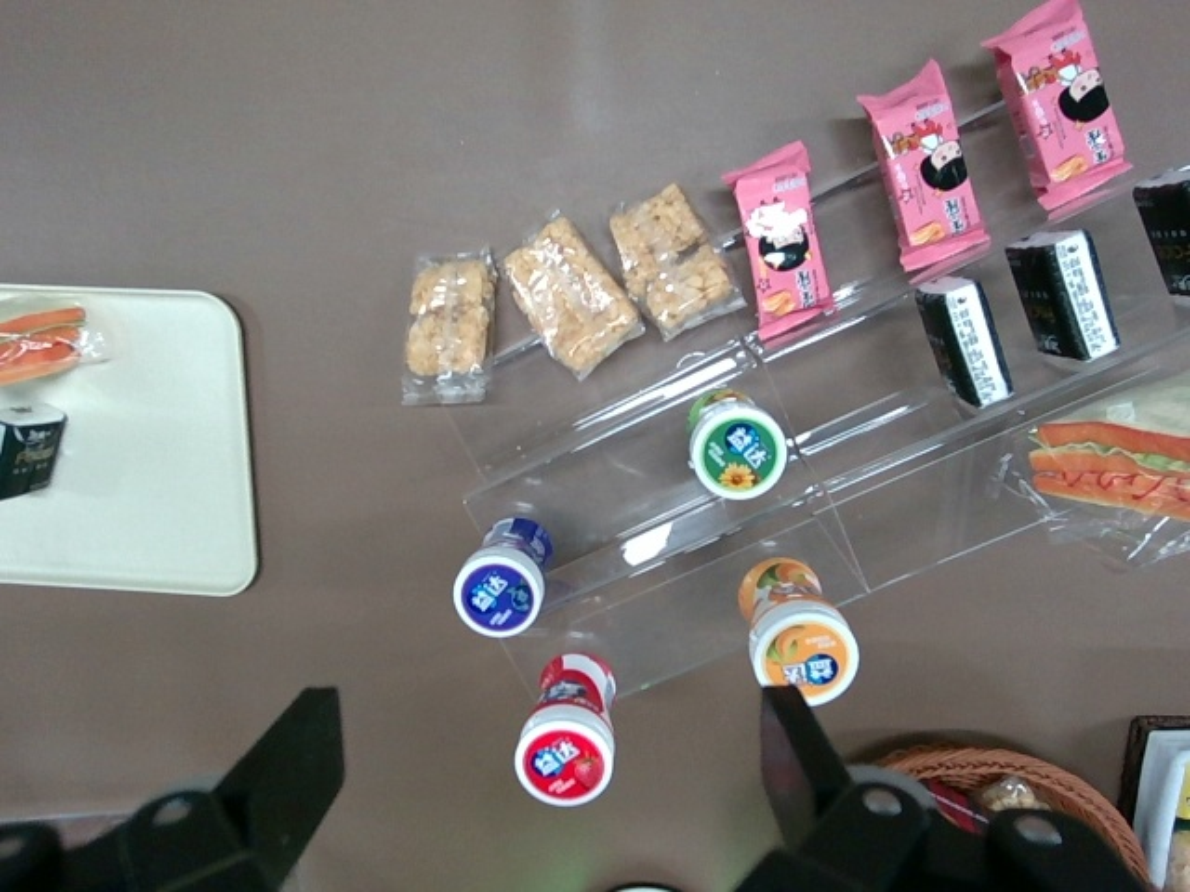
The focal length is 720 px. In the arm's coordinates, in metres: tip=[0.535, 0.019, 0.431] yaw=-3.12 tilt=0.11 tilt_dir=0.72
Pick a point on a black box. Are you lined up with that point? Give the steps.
Black box: at (1055, 264)
Going straight down, the gripper lands at: (639, 405)
Gap right in the image: about 0.246 m
Gap up in the image: about 0.099 m
Image right, in the arm's axes = (cos(yaw), sin(yaw)) = (cos(-3.12), sin(-3.12)) = (-1.000, -0.022)
Image up, in the arm's axes = (-sin(yaw), cos(yaw)) = (0.022, -1.000)
Move = gap right * image right + gap up * image up = 0.246 * (-1.000, -0.022) + 0.099 * (0.022, -1.000) = (-0.244, -0.104) m
Target = tip + move = (0.535, 0.019) + (-0.244, -0.104) = (0.291, -0.085) m
Length of the move = sqrt((-0.244)^2 + (-0.104)^2) = 0.265 m
Lined up (within 0.02 m)? 0.265 >= 0.02, so no
